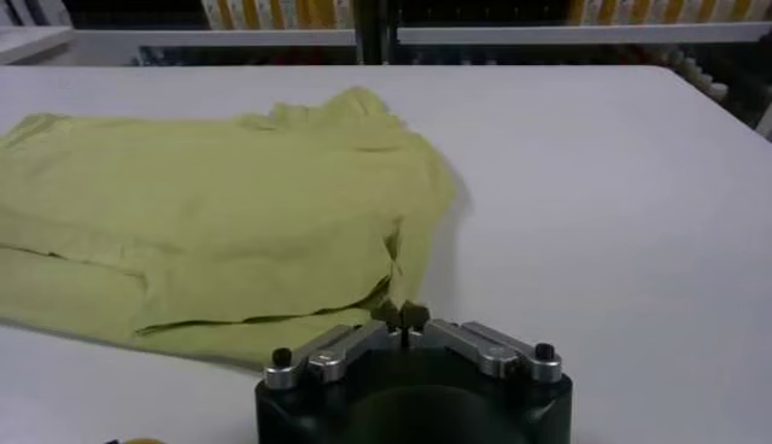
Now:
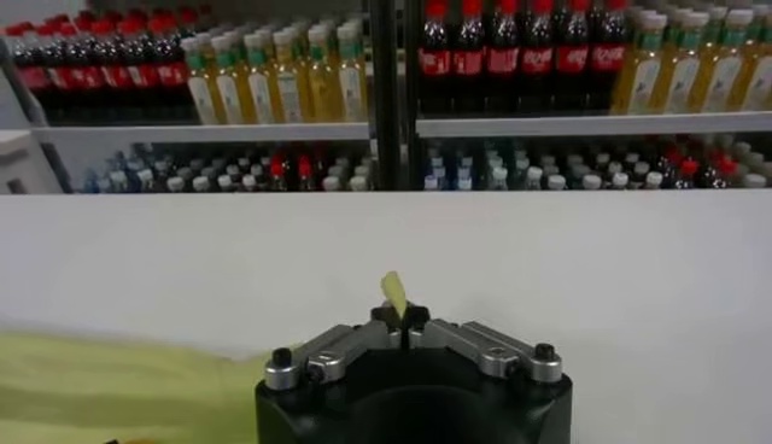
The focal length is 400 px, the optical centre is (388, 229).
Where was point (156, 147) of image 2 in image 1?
[169, 54]
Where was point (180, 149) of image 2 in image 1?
[191, 56]
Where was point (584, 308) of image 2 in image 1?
[467, 119]
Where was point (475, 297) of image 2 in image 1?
[403, 114]
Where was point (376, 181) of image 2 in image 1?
hidden
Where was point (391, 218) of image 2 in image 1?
[358, 78]
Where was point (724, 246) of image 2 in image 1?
[572, 93]
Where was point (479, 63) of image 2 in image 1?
out of view
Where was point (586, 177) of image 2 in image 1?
hidden
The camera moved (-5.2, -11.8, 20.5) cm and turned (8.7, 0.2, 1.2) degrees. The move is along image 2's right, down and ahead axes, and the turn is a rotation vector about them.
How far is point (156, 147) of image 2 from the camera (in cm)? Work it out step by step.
Same point in image 1: (169, 54)
Lens distortion: small
Corrected for the turn = (169, 54) rotated by (-8.7, -0.2, -1.2) degrees = (176, 126)
Shift in y = 126 - 147 = -21 px
Pixels from centre = 126 - 229 = -103 px
Depth = (focal length * move down - pixels from centre * move ahead) / shift = (400 * (-11.8) - (-103) * 20.5) / (-21) = (-4720 - (-2111.5)) / (-21) = -2608.5 / (-21) = 124.2 cm
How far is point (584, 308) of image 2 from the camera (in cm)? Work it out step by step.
Same point in image 1: (467, 119)
Lens distortion: small
Corrected for the turn = (467, 119) rotated by (-8.7, -0.2, -1.2) degrees = (462, 181)
Shift in y = 181 - 308 = -127 px
Pixels from centre = 181 - 229 = -48 px
Depth = (focal length * move down - pixels from centre * move ahead) / shift = (400 * (-11.8) - (-48) * 20.5) / (-127) = (-4720 - (-984)) / (-127) = -3736 / (-127) = 29.4 cm
